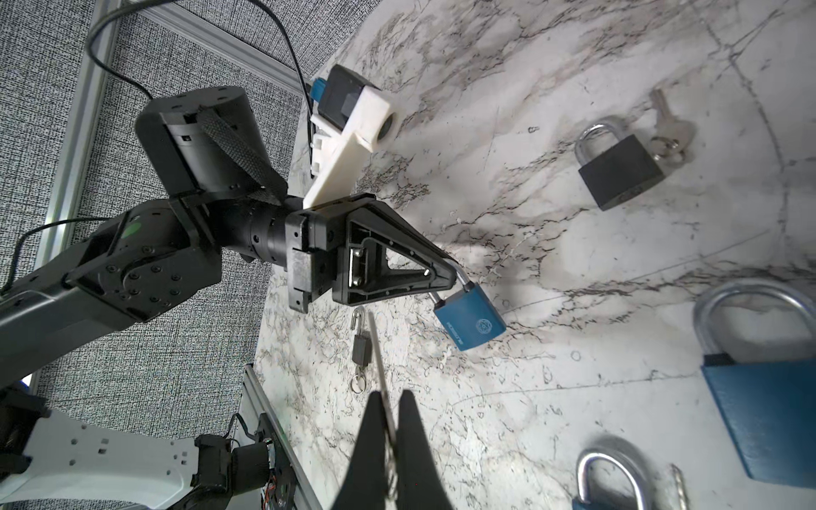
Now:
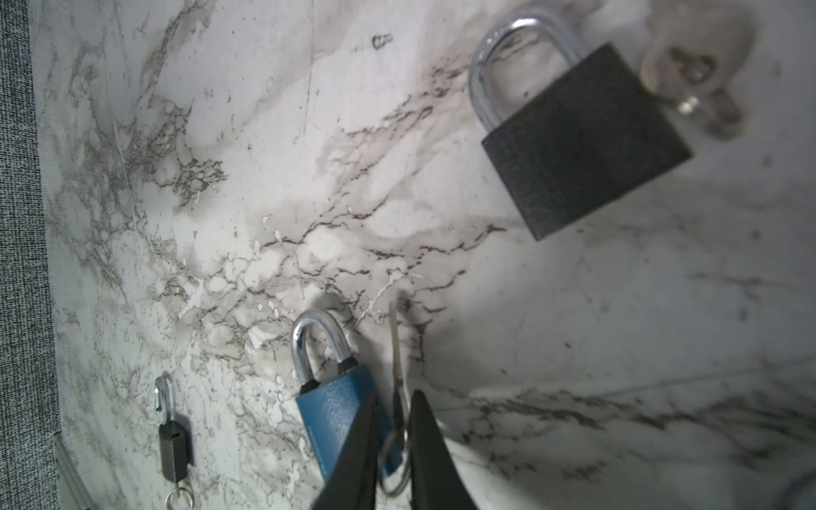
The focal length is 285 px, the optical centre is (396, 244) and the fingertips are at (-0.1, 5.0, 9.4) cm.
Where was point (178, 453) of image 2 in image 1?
[366, 349]
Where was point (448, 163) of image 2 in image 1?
[562, 181]
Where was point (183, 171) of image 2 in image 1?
[400, 190]
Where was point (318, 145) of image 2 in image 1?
[491, 175]
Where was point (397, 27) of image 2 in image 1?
[542, 124]
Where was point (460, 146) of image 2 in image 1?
[569, 174]
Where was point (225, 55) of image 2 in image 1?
[441, 133]
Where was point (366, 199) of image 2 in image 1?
[516, 199]
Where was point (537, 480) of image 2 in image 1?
[596, 327]
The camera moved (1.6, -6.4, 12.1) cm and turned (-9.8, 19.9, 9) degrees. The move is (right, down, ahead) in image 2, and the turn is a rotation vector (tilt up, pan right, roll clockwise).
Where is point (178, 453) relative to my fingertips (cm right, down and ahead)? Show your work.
Same point in image 1: (366, 349)
Lens distortion: small
Without the rotation = (366, 349) rotated by (9.8, -19.9, -9) degrees = (277, 315)
Shift in y = 315 - 453 = -138 px
Pixels from centre = 315 - 244 = 71 px
Depth = (focal length * move down - pixels from centre * move ahead) / shift = (285 * (-6.4) - 71 * 12.1) / (-138) = (-1824 - 859.1) / (-138) = -2683.1 / (-138) = 19.4 cm
Right of the camera ≈ -14.8 cm
Down from the camera ≈ 13.4 cm
From the fingertips = (right, down, depth) - fingertips = (-14.8, 13.4, 19.4) - (-0.1, 5.0, 9.4) = (-14.7, 8.4, 10.0) cm
Is that point where the fingertips would close? no
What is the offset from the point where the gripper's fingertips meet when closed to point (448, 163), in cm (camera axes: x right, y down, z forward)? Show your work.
Same point in image 1: (562, 181)
Lens distortion: small
Without the rotation = (562, 181) rotated by (9.8, -19.9, -9) degrees = (439, 122)
Shift in y = 122 - 163 = -41 px
Pixels from centre = 122 - 244 = -122 px
Depth = (focal length * move down - pixels from centre * move ahead) / shift = (285 * (-6.4) - (-122) * 12.1) / (-41) = (-1824 - (-1476.2)) / (-41) = -347.8 / (-41) = 8.5 cm
Right of the camera ≈ 1.5 cm
Down from the camera ≈ -2.3 cm
From the fingertips = (right, down, depth) - fingertips = (1.5, -2.3, 8.5) - (-0.1, 5.0, 9.4) = (1.6, -7.3, -0.9) cm
Is that point where the fingertips would close? no
